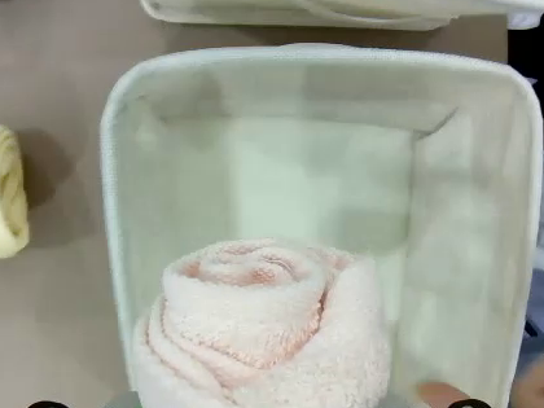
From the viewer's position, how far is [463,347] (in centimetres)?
31.3

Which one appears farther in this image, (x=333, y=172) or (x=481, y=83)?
(x=333, y=172)

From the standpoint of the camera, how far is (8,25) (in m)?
0.269

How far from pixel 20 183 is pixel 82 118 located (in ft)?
0.197

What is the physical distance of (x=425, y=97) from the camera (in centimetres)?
28.2

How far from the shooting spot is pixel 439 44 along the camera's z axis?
0.322m

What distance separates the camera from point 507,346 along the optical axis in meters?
0.261

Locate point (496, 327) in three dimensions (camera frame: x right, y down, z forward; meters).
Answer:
(0.149, 0.078, 0.275)

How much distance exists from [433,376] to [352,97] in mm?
223

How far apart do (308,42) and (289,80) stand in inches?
3.44

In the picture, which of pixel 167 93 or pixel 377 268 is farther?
pixel 377 268

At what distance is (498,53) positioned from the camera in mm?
331

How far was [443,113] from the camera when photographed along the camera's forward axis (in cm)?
30.0

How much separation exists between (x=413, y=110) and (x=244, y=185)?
0.412ft

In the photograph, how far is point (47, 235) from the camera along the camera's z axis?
0.996ft

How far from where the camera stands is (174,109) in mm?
285

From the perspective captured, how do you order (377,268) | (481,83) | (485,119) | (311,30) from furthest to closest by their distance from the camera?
(377,268), (311,30), (485,119), (481,83)

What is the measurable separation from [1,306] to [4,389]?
0.257 feet

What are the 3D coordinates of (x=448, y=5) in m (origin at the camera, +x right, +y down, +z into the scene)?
(0.087, -0.100, 0.207)

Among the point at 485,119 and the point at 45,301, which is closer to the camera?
the point at 485,119

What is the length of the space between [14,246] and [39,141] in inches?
3.29

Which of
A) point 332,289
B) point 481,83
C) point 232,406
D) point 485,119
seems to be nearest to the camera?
point 232,406

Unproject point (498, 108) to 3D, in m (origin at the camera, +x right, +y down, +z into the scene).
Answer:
(0.136, -0.060, 0.256)
